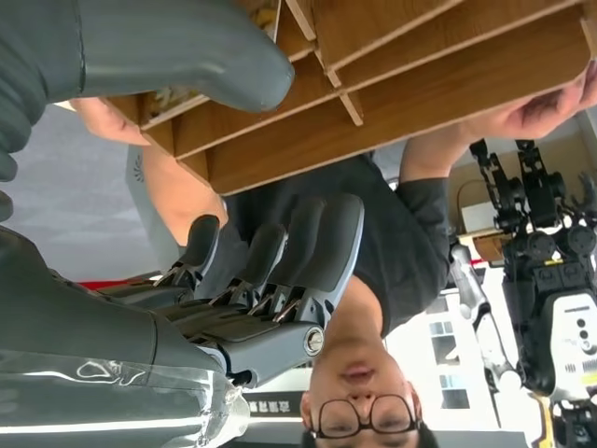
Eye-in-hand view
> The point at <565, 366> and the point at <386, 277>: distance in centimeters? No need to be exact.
~117cm
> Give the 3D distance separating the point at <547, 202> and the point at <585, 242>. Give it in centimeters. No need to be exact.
21cm or so.
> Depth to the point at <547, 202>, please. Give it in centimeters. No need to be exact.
175cm from the camera.
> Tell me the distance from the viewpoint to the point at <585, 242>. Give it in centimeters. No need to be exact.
Maybe 166cm.
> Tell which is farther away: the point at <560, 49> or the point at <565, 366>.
The point at <565, 366> is more distant.
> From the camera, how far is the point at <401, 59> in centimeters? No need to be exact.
Close to 18cm.
